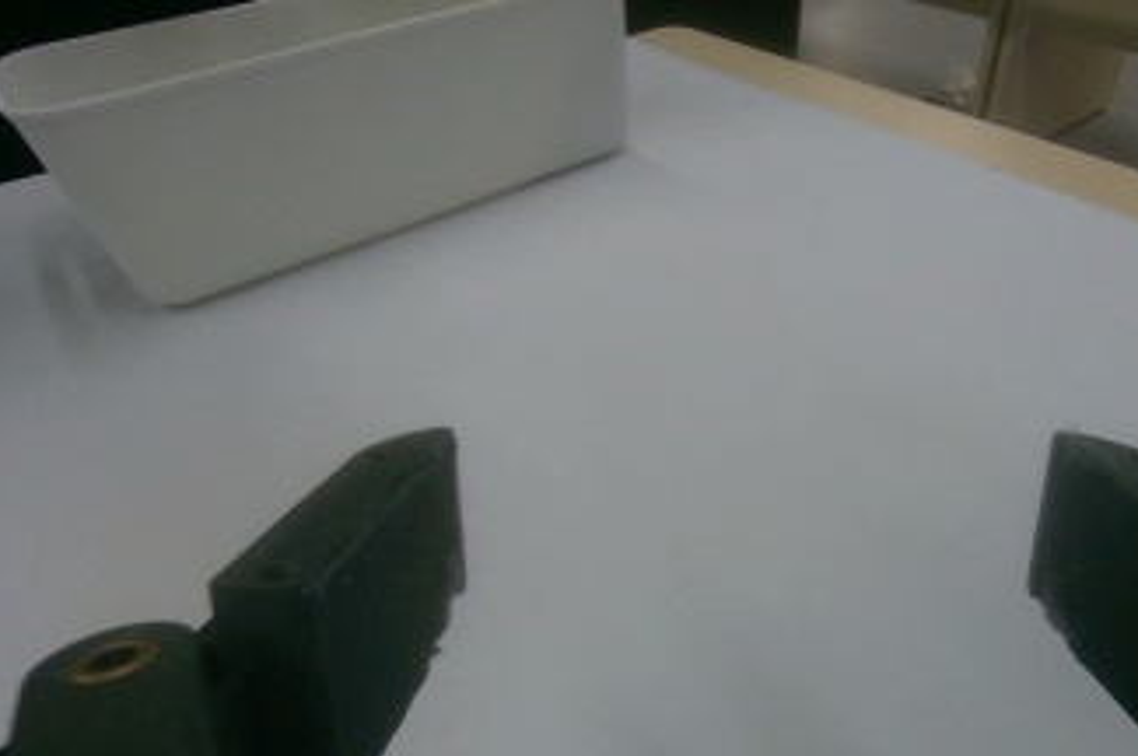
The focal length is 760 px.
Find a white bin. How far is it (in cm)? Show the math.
Position in the image: (253, 131)
Endpoints: (62, 184), (621, 70)
Apparent size = sqrt((621 - 62)^2 + (184 - 70)^2) = 571 px
Physical size: about 25.8 cm
Distance = focal length * physical size / apparent size = 760 * 25.8 / 571 = 34.3 cm
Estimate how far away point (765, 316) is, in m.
0.321
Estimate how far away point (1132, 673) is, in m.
0.080
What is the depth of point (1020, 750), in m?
0.184
